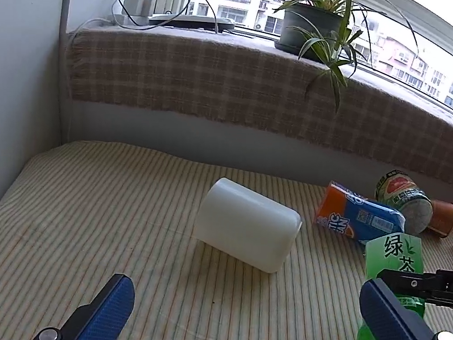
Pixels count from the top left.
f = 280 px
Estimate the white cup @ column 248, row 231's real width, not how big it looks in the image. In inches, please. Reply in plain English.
A grasp on the white cup @ column 248, row 231 requires a jaw opening of about 2.8 inches.
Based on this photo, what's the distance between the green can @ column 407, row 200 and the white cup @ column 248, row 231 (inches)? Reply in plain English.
The estimated distance from the white cup @ column 248, row 231 to the green can @ column 407, row 200 is 10.8 inches.
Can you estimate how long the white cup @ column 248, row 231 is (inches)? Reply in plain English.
From one end to the other, the white cup @ column 248, row 231 is roughly 3.9 inches.
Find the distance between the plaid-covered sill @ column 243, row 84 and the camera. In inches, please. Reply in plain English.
The estimated depth of the plaid-covered sill @ column 243, row 84 from the camera is 16.6 inches.
